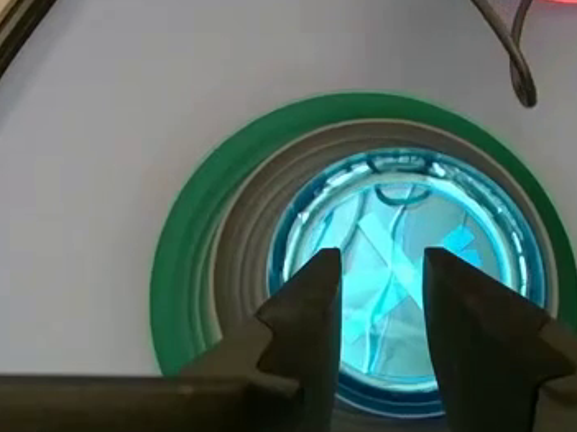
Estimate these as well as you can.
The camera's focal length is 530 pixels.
Query: Left or right of the gripper: the round dark green plastic plate seen at <181, 327>?
Result: left
Query: What direction, left or right, puts the gripper in line with the translucent cyan plate seen at <400, 201>?
Result: right
Query: if the hand moves 9 cm straight ahead, does it still fall short of the translucent cyan plate seen at <400, 201>
Result: yes
